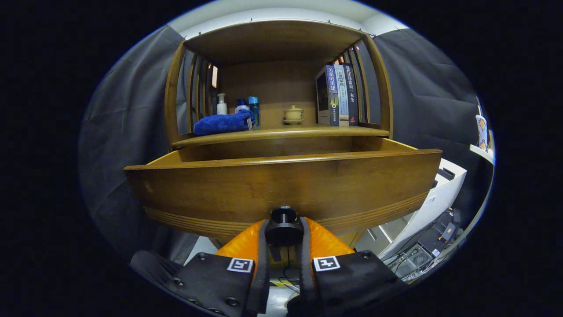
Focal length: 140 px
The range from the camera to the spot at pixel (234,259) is 6.7 centimetres.
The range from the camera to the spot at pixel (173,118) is 29.3 centimetres.
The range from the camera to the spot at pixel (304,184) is 14.7 centimetres.
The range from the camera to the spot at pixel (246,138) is 31.3 centimetres.
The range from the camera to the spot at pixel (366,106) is 39.8 centimetres.
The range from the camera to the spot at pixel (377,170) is 14.5 centimetres.
